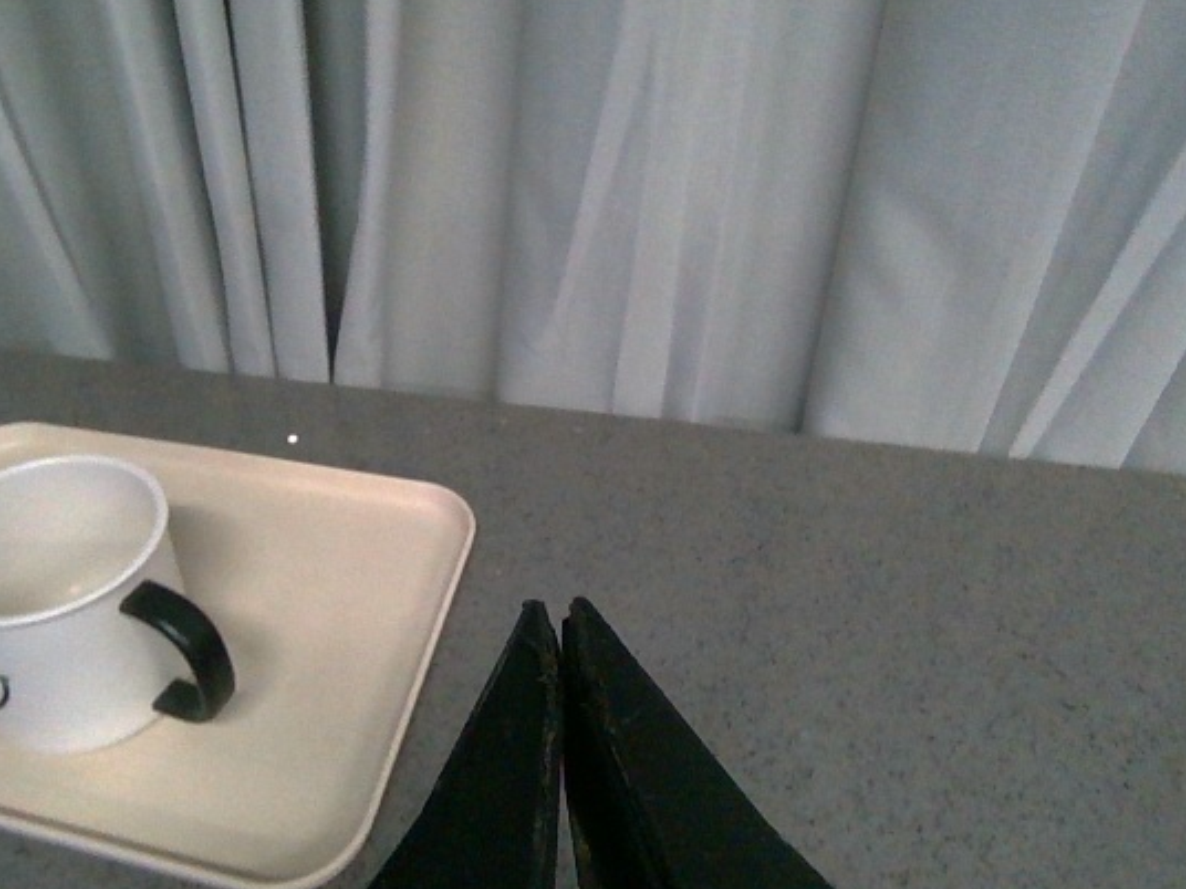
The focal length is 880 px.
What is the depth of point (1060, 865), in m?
0.31
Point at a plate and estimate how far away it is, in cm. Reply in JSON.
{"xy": [321, 567], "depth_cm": 44.5}
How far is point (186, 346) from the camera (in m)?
0.59
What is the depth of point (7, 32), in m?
0.49
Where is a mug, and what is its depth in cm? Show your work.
Position in the image: (40, 571)
Edges: (4, 470), (113, 741)
Apparent span = sqrt((113 - 4)**2 + (741 - 470)**2) = 292 px
True span ~ 11.8 cm
Distance = focal length * true span / apparent span = 880 * 11.8 / 292 = 35.6 cm
